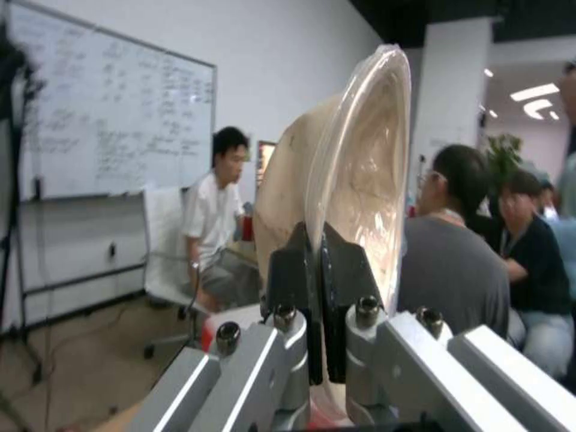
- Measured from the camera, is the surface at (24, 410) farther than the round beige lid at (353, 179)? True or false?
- true
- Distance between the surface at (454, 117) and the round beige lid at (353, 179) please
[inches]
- It's about 181.0 inches.
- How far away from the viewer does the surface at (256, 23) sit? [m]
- It's roughly 3.097 metres from the lens.
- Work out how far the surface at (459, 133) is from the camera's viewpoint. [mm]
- It's roughly 4017 millimetres from the lens.
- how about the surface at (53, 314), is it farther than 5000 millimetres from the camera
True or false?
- false
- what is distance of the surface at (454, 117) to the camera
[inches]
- Looks like 159.3 inches.
